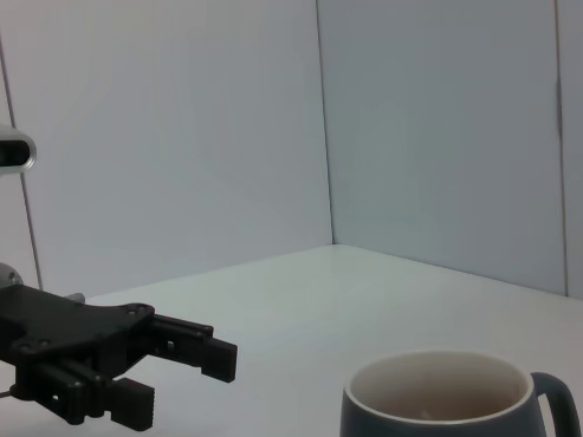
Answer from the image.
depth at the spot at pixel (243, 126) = 36.1 in
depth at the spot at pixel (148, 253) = 34.4 in
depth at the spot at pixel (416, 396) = 13.3 in
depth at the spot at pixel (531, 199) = 27.4 in
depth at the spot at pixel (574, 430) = 13.6 in
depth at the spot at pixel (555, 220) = 26.6 in
